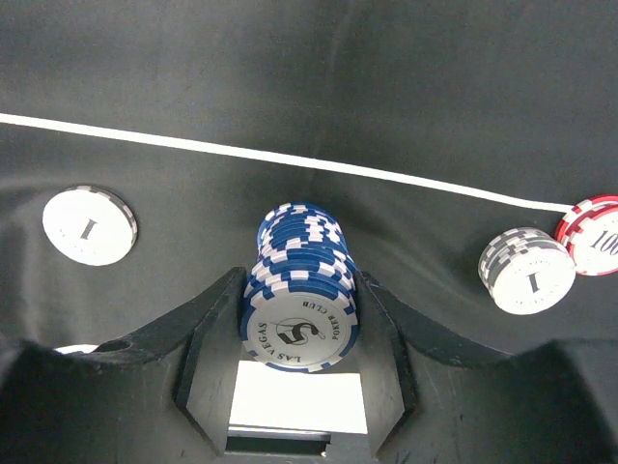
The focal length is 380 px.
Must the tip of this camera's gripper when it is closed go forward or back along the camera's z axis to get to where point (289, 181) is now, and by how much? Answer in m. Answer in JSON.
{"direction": "forward", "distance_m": 0.026}

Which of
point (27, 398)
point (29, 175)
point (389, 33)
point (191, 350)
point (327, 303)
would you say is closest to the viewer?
point (27, 398)

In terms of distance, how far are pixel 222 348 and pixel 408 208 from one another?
0.379 ft

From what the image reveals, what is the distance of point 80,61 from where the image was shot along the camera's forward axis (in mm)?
147

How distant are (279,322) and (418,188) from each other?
0.096m

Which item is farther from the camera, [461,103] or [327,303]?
[461,103]

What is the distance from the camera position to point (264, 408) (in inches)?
9.93

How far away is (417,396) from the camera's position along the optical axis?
0.211ft

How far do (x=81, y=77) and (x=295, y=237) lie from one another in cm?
10.7

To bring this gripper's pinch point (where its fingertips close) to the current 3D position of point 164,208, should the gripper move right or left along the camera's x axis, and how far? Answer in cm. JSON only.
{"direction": "left", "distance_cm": 6.4}

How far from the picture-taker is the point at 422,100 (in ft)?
0.523

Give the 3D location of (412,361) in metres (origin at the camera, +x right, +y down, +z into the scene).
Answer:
(0.019, 0.024, 0.069)

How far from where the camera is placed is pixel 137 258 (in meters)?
0.192

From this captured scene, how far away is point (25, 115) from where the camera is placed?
0.156 meters

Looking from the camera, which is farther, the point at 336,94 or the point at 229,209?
the point at 229,209

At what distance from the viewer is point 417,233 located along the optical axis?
0.626 ft

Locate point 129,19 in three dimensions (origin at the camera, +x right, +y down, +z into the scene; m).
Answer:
(-0.066, -0.079, 0.141)

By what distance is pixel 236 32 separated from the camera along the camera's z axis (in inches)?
5.69

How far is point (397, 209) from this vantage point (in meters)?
0.184

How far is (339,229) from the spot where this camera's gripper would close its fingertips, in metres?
0.037

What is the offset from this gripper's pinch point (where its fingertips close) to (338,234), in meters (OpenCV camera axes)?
(0.016, -0.017, 0.015)

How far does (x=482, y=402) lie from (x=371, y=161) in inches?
5.29

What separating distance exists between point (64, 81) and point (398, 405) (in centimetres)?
16.7

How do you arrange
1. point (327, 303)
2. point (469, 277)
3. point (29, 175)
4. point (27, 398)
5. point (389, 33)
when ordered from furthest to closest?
point (469, 277) > point (29, 175) > point (389, 33) > point (327, 303) > point (27, 398)

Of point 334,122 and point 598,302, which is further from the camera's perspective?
point 598,302

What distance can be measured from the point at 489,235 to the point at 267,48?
13.8cm

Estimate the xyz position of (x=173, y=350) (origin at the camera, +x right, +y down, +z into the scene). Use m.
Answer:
(-0.025, 0.022, 0.070)
